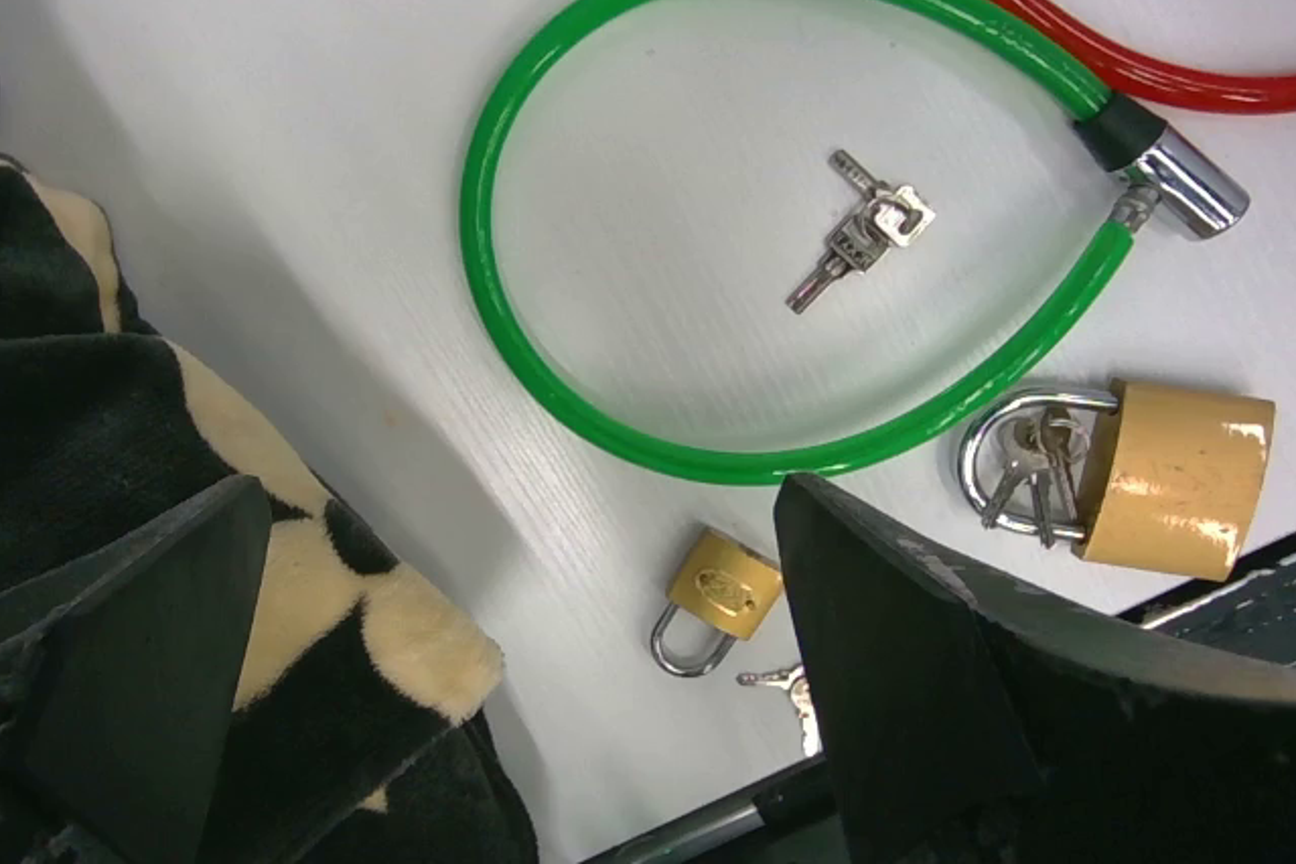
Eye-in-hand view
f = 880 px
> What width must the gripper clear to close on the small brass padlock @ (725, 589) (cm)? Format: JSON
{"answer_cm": 3.4}
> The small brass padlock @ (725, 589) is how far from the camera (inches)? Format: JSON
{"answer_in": 13.0}
